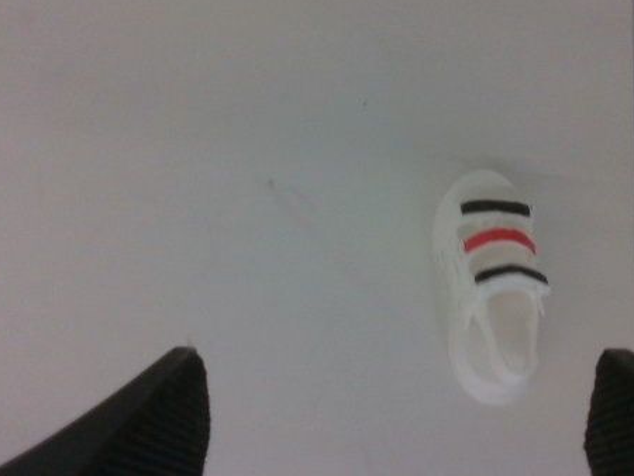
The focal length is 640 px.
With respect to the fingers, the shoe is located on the right.
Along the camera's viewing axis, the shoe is 36.9 cm out.
